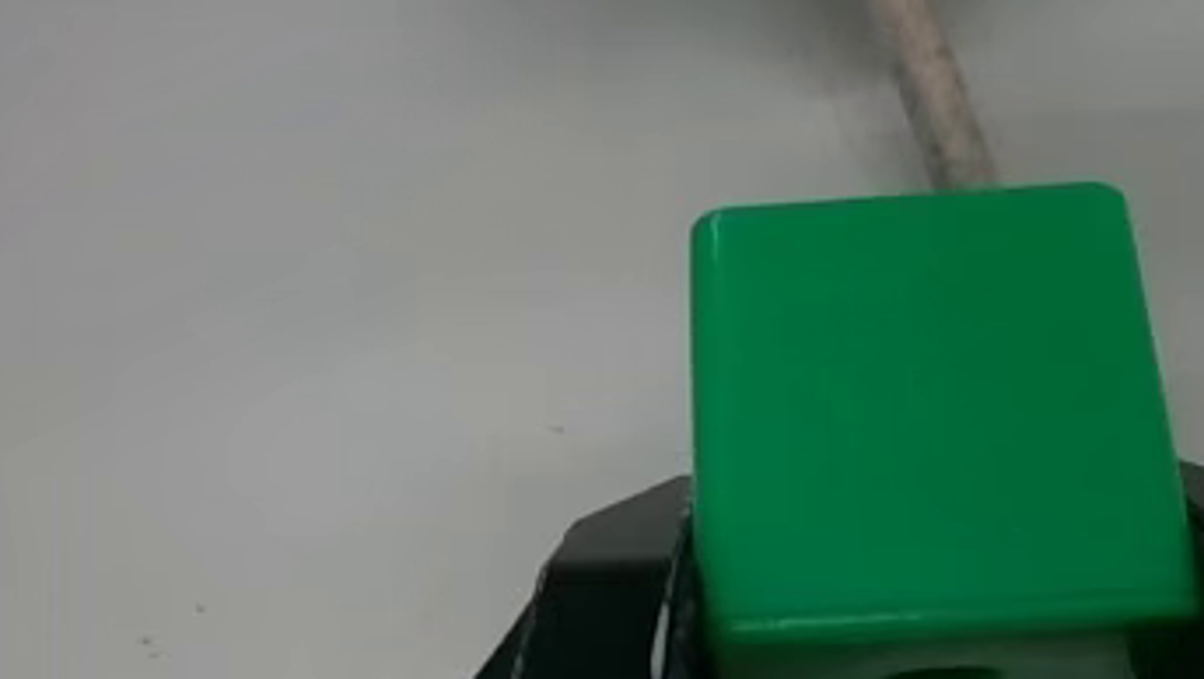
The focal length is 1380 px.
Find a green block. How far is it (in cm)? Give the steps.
Pixel: (939, 491)
Edge pixels: (694, 480), (1169, 445)
Apparent span = √((1169 - 694)² + (480 - 445)²) = 476 px
True span ≈ 2.8 cm
Depth = focal length × true span / apparent span = 1380 × 2.8 / 476 = 8.1 cm
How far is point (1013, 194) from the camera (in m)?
0.087
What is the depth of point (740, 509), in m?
0.079
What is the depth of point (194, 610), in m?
0.114
